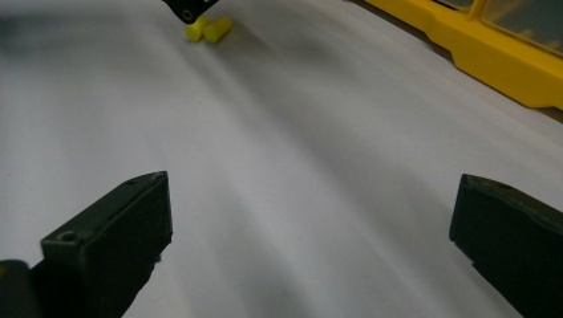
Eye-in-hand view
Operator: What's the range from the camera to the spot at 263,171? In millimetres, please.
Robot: Estimated at 155 millimetres.
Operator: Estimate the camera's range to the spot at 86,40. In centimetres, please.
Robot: Looks like 24.9 centimetres.
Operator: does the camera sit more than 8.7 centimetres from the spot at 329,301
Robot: Yes
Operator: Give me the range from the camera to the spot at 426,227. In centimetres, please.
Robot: About 13.0 centimetres.
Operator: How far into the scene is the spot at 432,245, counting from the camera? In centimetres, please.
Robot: The depth is 12.6 centimetres.
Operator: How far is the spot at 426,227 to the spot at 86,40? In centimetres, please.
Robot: roughly 29.6 centimetres
